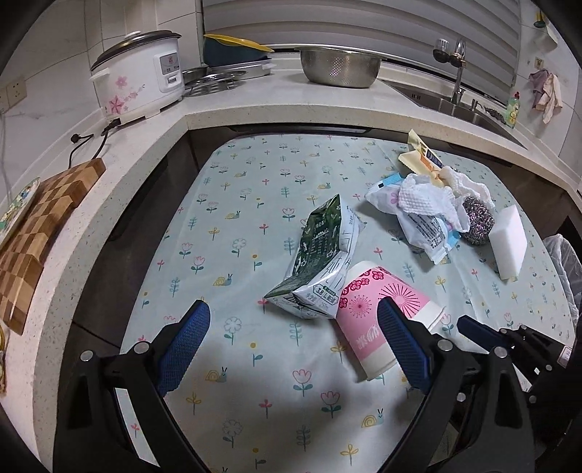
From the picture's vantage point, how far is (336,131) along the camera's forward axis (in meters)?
0.42

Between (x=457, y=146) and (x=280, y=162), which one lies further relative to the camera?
(x=457, y=146)

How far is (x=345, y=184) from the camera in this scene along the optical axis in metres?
0.32

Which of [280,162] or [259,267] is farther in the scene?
[280,162]

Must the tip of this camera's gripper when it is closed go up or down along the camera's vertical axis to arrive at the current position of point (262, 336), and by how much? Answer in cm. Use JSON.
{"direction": "down", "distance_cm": 5.3}

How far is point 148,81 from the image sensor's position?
13.30 inches

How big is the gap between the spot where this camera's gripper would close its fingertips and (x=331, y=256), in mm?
57

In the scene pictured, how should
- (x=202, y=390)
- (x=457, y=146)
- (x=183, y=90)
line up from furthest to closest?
(x=183, y=90) → (x=457, y=146) → (x=202, y=390)

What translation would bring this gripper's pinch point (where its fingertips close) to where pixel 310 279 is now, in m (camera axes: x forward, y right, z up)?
(0.028, 0.014, 0.004)

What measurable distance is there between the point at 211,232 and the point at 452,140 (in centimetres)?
54.6

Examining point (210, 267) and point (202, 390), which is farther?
point (210, 267)

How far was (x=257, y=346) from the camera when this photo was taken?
0.578ft

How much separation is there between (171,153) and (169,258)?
24.3cm

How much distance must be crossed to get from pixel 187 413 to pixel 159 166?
14.50 inches

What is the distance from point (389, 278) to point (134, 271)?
336mm

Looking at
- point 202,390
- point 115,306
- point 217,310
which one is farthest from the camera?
point 115,306

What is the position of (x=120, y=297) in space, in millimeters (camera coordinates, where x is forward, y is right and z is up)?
(242, -244, -87)

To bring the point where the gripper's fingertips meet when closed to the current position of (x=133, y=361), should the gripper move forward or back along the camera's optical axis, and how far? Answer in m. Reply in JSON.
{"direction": "back", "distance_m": 0.073}

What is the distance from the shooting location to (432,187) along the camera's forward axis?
23.6cm

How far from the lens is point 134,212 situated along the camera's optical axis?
268mm

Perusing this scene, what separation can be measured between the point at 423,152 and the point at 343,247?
0.958 feet

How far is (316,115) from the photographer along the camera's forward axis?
0.40 meters

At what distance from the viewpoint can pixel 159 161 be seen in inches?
12.79

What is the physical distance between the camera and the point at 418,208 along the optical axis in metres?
0.22

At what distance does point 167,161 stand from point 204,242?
21.3 centimetres

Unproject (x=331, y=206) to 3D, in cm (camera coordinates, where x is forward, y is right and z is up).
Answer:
(21.4, 3.9, 2.9)

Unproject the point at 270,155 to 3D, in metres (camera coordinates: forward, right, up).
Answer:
(0.389, -0.038, 0.147)
